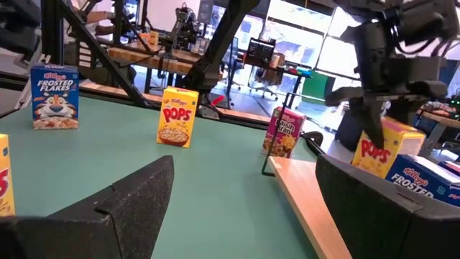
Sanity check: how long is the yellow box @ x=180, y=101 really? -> about 13.9 centimetres
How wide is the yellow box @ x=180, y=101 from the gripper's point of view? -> about 7.8 centimetres
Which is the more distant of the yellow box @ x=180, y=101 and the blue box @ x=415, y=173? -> the yellow box
